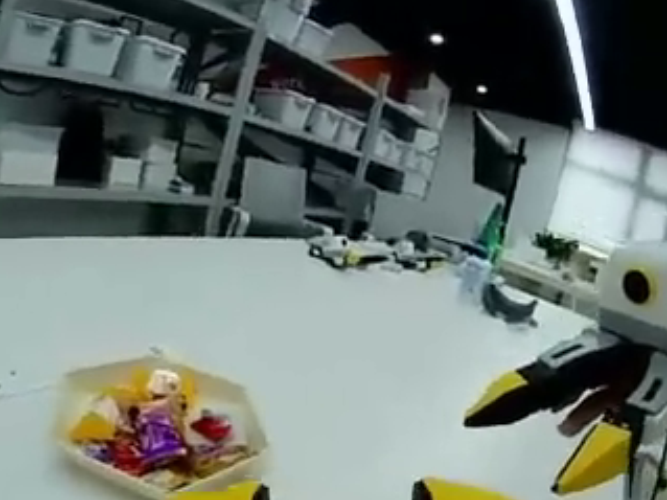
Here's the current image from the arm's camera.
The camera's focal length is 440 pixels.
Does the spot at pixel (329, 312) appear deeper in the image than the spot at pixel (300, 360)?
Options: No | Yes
Yes
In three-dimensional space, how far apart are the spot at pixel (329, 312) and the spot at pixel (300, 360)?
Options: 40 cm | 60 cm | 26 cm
26 cm
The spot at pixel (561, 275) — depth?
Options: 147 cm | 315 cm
315 cm
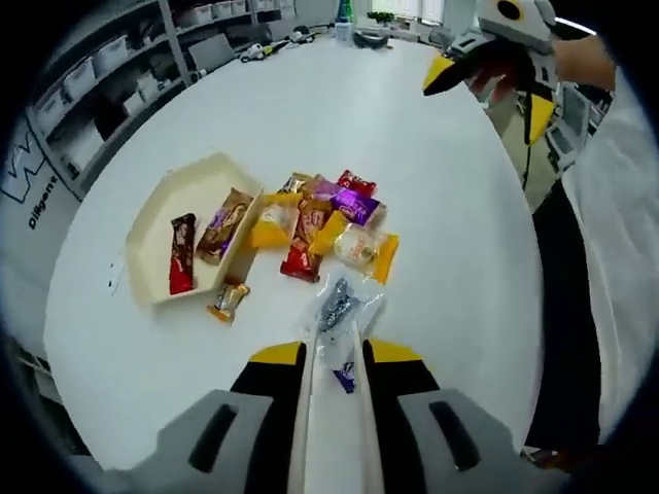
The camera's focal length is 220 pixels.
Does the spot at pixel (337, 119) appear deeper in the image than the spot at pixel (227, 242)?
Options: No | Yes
Yes
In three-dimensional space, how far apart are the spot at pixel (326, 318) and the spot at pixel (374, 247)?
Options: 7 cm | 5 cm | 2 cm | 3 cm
7 cm
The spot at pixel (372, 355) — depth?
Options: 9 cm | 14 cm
9 cm
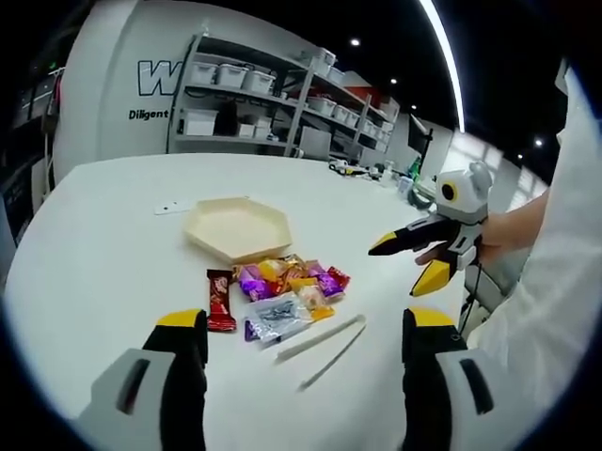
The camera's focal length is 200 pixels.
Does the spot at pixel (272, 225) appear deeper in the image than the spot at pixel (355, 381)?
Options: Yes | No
Yes
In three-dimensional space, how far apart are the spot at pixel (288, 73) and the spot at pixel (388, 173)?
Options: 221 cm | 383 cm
221 cm
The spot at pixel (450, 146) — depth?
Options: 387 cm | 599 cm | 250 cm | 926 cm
387 cm
